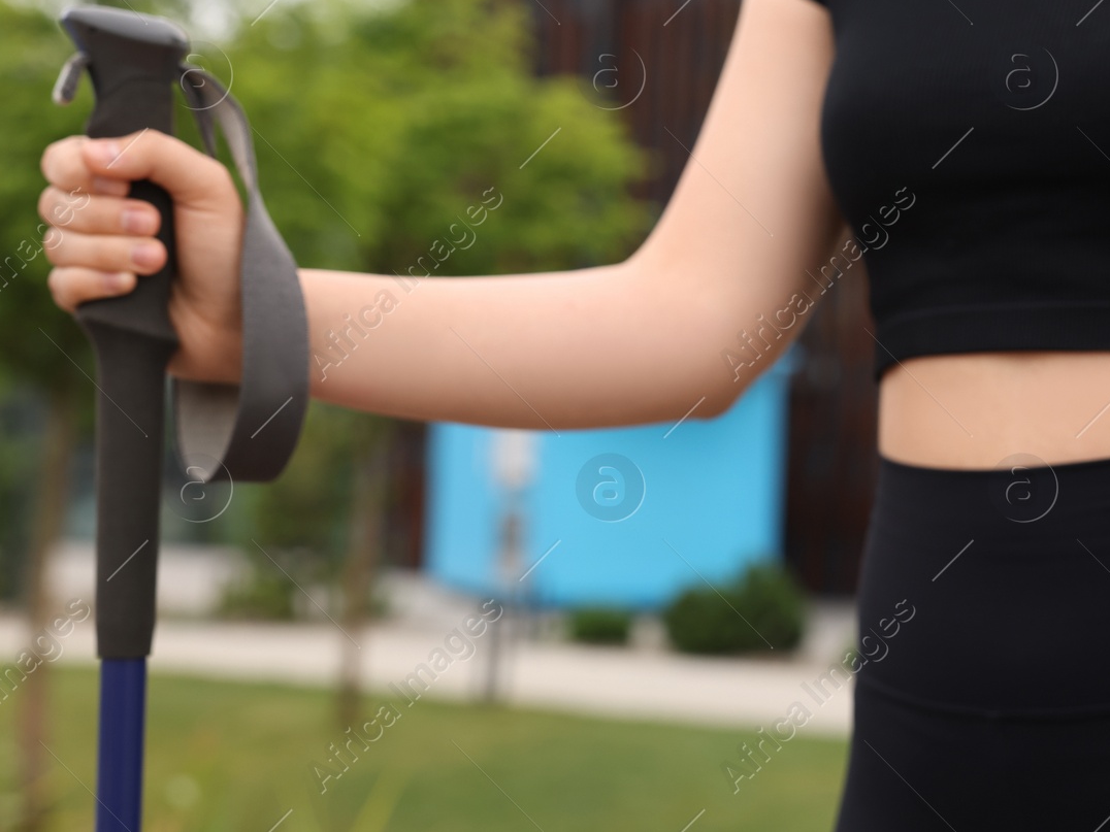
(1) I'm wondering whether the gray pole grip seen at x=131, y=334 is less wide than 2.8 cm. Yes or no?
Solution: No.
(2) I'd like the real length of the gray pole grip seen at x=131, y=334, please. Measure in centimetres.
Solution: 27.1 cm.
(3) What's the depth of the gray pole grip seen at x=131, y=334 in this frame, in centimetres?
Solution: 100.0 cm.
